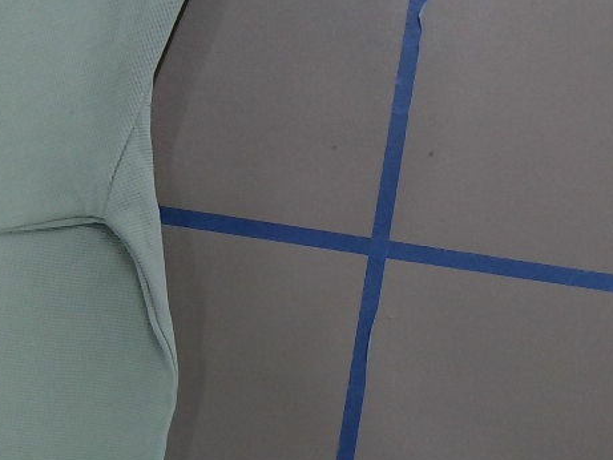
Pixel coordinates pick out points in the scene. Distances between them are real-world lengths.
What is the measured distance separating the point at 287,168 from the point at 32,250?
14.9 centimetres

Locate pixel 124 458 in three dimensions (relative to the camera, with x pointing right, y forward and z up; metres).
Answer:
(-0.100, 0.349, -0.126)

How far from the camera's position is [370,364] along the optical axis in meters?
0.349

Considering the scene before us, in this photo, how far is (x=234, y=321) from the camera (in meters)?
0.349

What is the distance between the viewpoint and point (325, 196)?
34.6cm

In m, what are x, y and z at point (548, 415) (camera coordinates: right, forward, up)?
(0.137, 0.350, -0.105)

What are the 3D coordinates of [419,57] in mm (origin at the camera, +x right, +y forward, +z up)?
(64, 342, 98)

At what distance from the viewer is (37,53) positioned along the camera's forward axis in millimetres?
342

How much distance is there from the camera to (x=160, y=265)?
0.342 meters

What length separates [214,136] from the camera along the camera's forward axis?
1.133ft

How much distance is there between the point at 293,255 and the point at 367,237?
43 millimetres

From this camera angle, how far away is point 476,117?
13.52 inches

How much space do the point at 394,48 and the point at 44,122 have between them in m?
0.200

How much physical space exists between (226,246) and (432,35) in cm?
16.7

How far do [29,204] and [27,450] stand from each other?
0.136m

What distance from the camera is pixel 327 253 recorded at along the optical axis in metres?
0.347

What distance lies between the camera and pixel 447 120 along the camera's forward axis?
0.344 metres

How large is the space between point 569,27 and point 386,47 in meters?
0.106
